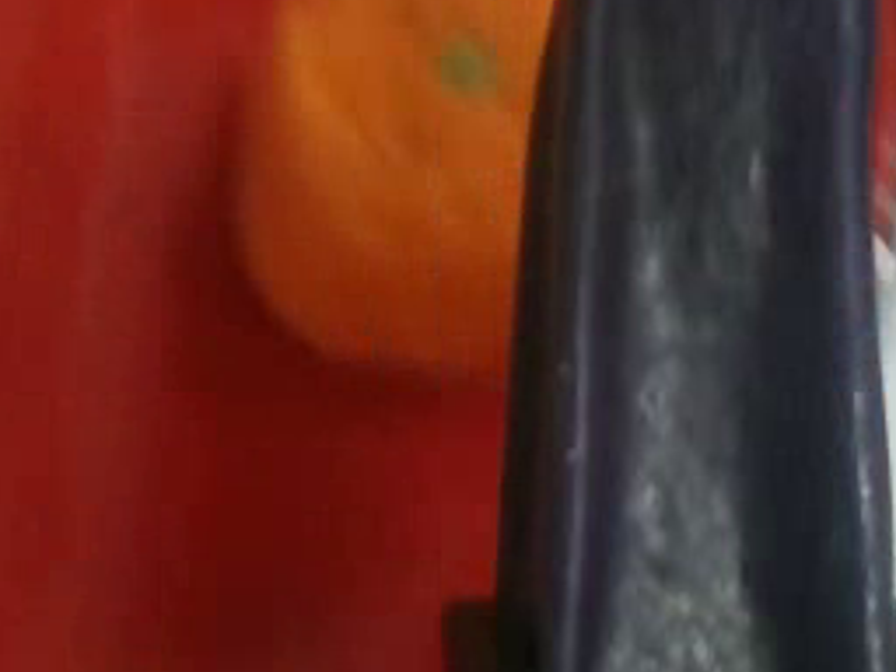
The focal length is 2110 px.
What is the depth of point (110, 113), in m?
0.34
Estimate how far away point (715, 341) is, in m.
0.16
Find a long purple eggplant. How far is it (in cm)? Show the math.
Pixel: (698, 467)
Endpoints: (527, 258), (870, 262)
Span in pixels = √((870 − 527)² + (262 − 258)²) = 343 px
True span ≈ 2.7 cm
Depth = focal length × true span ÷ span in pixels = 2110 × 2.7 ÷ 343 = 16.6 cm
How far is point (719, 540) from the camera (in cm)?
15.9
